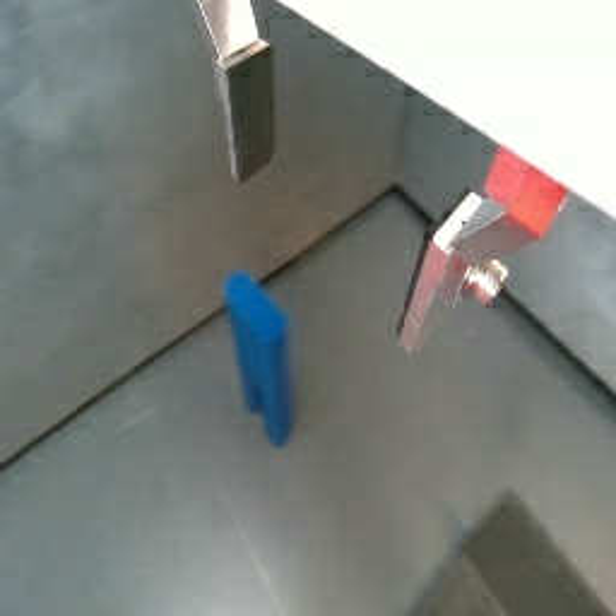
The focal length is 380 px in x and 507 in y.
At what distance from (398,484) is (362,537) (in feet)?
0.119

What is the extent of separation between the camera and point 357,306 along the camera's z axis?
0.316 metres

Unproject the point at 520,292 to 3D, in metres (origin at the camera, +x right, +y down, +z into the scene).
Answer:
(0.180, -0.011, 0.306)

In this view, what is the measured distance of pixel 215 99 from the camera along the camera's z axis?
11.49 inches

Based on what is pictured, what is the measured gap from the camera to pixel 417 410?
273 millimetres

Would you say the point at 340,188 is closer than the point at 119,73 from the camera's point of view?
No

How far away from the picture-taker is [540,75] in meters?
0.063

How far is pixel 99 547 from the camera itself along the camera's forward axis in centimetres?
23.3

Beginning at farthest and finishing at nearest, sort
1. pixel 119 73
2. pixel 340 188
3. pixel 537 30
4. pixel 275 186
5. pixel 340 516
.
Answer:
pixel 340 188
pixel 275 186
pixel 119 73
pixel 340 516
pixel 537 30

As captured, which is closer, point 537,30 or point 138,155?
point 537,30

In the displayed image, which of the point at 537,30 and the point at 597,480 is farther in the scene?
the point at 597,480

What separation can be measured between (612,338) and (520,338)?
0.188 feet

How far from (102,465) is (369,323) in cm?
21.2

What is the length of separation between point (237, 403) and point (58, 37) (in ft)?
0.721

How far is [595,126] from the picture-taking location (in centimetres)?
6.0

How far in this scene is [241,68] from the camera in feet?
0.376

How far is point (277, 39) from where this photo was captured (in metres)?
0.309

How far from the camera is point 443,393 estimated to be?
0.279 metres

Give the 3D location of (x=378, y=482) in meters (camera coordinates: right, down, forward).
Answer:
(0.052, 0.086, 0.250)

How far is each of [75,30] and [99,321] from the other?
0.486ft

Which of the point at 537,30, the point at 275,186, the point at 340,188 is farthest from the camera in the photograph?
the point at 340,188

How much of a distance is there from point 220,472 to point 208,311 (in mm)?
97

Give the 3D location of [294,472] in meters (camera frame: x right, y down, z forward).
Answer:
(-0.004, 0.082, 0.254)
